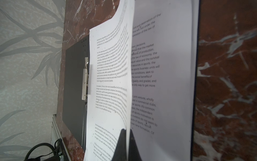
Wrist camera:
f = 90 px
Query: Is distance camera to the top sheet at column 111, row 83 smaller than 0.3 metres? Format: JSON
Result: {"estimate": true}
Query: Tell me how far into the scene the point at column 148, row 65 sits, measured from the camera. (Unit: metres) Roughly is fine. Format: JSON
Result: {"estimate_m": 0.12}
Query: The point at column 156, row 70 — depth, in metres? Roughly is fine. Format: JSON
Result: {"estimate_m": 0.11}
